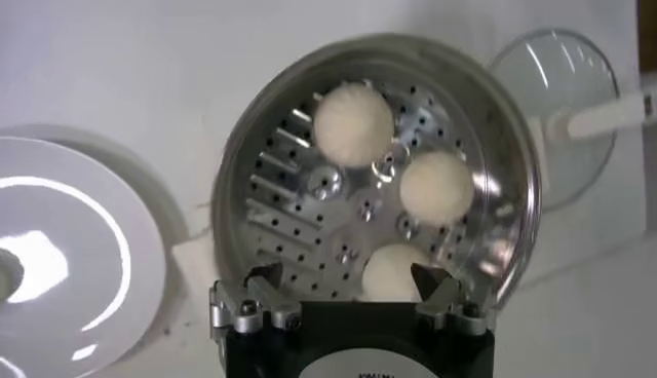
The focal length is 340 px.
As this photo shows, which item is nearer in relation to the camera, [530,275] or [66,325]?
[66,325]

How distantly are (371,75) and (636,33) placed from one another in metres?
0.56

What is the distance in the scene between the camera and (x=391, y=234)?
0.37 metres

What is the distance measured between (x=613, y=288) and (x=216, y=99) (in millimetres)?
784

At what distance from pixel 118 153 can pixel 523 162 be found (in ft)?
1.54

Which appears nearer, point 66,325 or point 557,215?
point 66,325

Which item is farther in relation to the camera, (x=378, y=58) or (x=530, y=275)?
(x=530, y=275)

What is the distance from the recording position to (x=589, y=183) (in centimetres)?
59.3

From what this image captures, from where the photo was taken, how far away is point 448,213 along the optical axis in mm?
335

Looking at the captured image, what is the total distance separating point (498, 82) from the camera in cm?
28.4

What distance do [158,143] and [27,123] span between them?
146 millimetres

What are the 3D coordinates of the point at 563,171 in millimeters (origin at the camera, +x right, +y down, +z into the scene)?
(399, -34, 577)

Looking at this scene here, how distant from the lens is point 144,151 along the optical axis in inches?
17.10

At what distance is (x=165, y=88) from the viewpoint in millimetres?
429

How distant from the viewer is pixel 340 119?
296mm

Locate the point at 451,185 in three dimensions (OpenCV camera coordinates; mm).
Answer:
(115, -5, 325)

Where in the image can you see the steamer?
(236, 175)

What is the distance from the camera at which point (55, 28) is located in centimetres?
39.3
